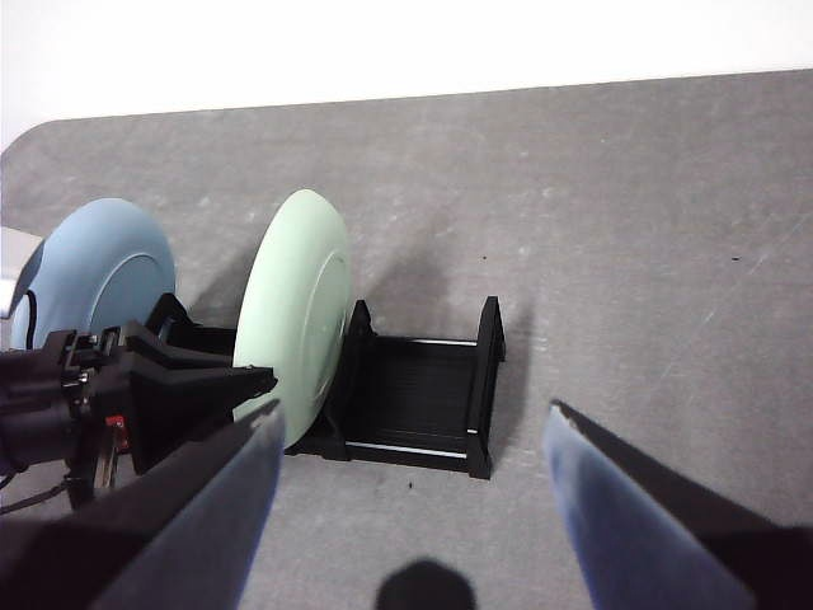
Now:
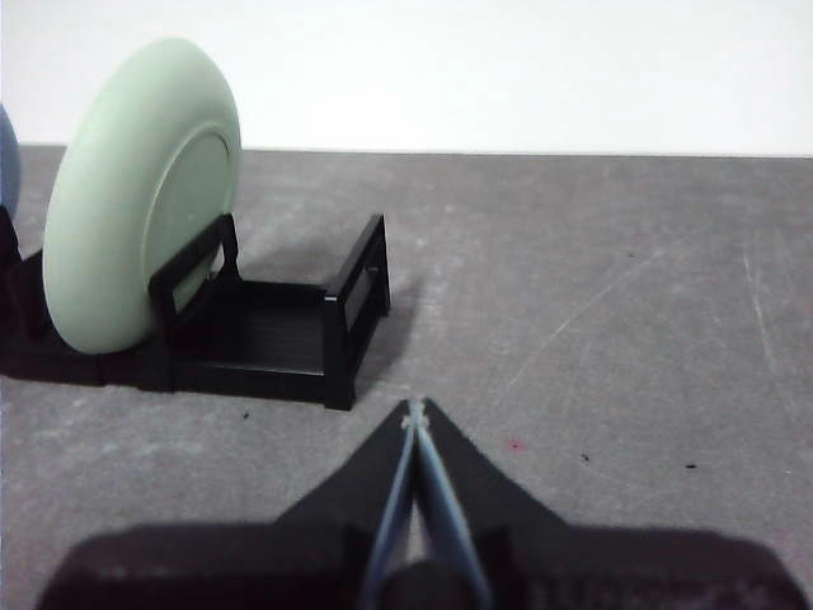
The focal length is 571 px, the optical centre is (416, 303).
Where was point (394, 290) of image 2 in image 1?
[507, 327]
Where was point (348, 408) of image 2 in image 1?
[488, 477]
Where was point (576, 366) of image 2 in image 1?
[679, 424]
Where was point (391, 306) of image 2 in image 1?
[507, 350]
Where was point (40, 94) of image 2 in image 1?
[120, 70]
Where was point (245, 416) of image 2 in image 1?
[410, 486]
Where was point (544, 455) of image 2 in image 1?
hidden
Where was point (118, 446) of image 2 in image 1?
[326, 518]
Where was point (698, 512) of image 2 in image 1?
hidden
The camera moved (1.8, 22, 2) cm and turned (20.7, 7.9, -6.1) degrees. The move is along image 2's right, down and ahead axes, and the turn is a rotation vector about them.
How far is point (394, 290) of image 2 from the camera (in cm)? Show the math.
Match in image 1: (507, 327)
Lens distortion: small
With the camera's turn undone = (507, 327) rotated by (-20.7, -7.9, 6.1) degrees = (416, 551)
Shift in y = 551 − 290 = 261 px
Pixels from centre = 551 − 303 = 248 px
Depth = (focal length × move down − pixels from centre × move ahead) / shift = (571 × 22 − 248 × 2) / 261 = (12562 − 496) / 261 = 12066 / 261 = 46.2 cm
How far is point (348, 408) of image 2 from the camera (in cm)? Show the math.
Match in image 1: (488, 477)
Lens distortion: small
With the camera's turn undone = (488, 477) rotated by (-20.7, -7.9, 6.1) degrees = (380, 745)
Shift in y = 745 − 408 = 337 px
Pixels from centre = 745 − 303 = 442 px
Depth = (focal length × move down − pixels from centre × move ahead) / shift = (571 × 22 − 442 × 2) / 337 = (12562 − 884) / 337 = 11678 / 337 = 34.7 cm
